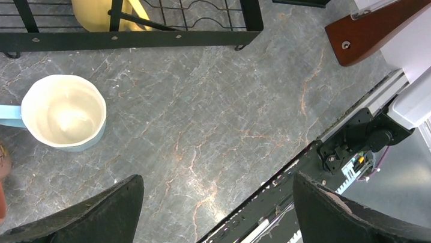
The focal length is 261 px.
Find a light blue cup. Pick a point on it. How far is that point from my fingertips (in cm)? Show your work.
Where the fingertips would meet: at (216, 177), depth ≈ 14.9 cm
Light blue cup: at (63, 112), depth ≈ 36.9 cm
Forward = object depth - fingertip depth = 36.9 - 14.9 = 22.0 cm
Right of the fingertips ≈ -22.2 cm
Down from the fingertips ≈ -6.6 cm
Straight-line distance = √(forward² + right² + down²) = √(22.0² + (-22.2)² + (-6.6)²) = 31.9 cm
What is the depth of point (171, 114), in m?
0.446
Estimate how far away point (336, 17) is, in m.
0.642
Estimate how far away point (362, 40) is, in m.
0.563
